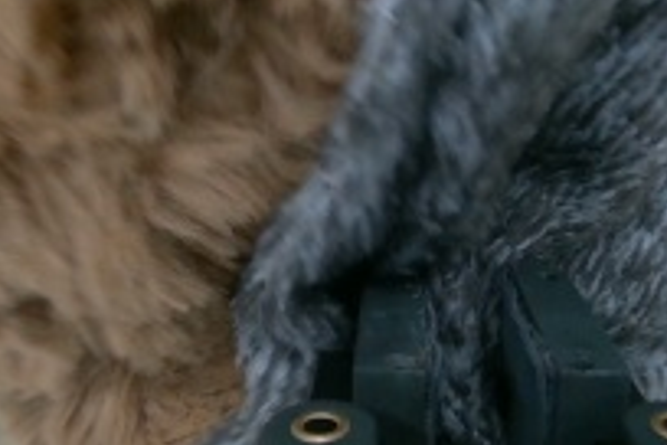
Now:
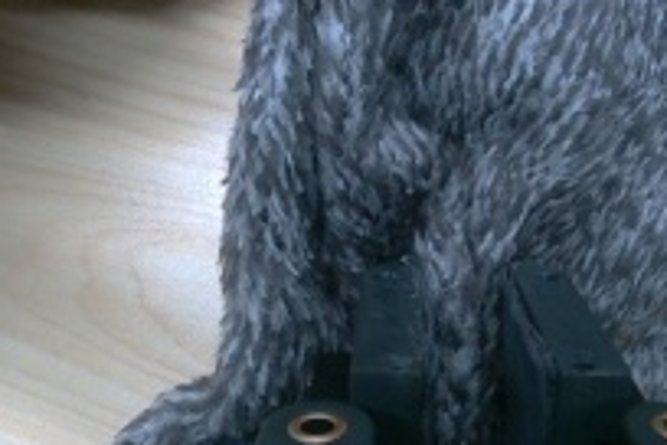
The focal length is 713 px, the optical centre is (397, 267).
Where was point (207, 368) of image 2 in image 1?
out of view
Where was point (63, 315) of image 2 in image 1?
out of view
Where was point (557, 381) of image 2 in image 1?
on the gripper
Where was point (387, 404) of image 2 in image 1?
on the gripper
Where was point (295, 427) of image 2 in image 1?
on the gripper
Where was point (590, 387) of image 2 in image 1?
on the gripper
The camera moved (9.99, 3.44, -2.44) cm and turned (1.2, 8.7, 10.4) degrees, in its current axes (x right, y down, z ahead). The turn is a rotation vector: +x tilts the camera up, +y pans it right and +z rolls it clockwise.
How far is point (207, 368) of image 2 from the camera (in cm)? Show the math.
In image 1: out of view, so can't triangulate
Estimated depth ≈ 16.9 cm
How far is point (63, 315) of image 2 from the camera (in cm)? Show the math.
In image 1: out of view, so can't triangulate
Estimated depth ≈ 17.4 cm
